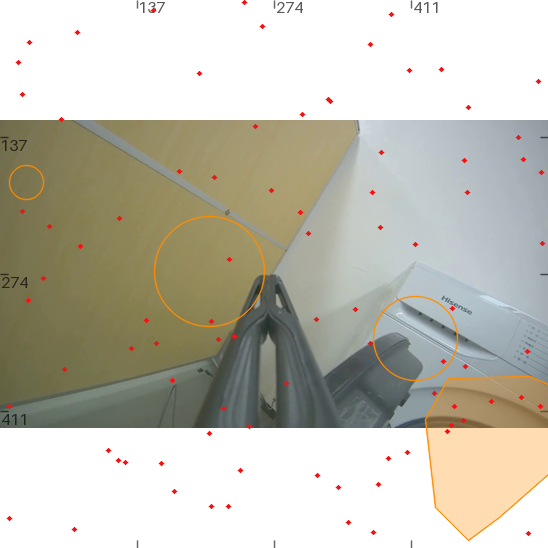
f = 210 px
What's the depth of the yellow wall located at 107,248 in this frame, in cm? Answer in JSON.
{"result_cm": 48.5}
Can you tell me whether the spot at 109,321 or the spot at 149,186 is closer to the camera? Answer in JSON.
{"result": "spot at 149,186"}
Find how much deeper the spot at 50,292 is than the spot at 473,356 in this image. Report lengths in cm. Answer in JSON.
{"result_cm": 7.0}
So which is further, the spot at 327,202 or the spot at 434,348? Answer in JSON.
{"result": "spot at 327,202"}
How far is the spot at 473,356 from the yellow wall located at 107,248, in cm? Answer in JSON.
{"result_cm": 80.2}
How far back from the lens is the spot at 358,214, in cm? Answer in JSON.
{"result_cm": 101.1}
